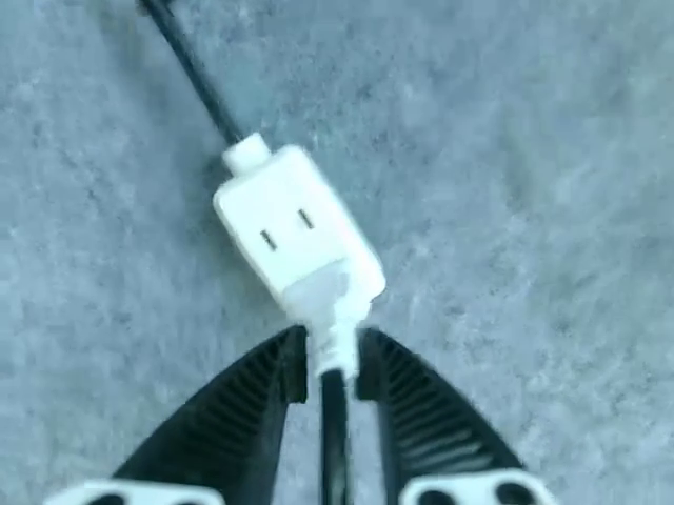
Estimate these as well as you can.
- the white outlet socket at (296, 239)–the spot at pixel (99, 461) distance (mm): 108
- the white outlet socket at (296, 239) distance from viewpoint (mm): 129
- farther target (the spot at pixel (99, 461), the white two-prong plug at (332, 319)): spot at pixel (99, 461)
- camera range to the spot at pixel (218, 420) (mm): 92
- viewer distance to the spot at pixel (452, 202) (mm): 143
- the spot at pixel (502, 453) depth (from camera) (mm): 84
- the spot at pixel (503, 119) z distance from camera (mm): 137
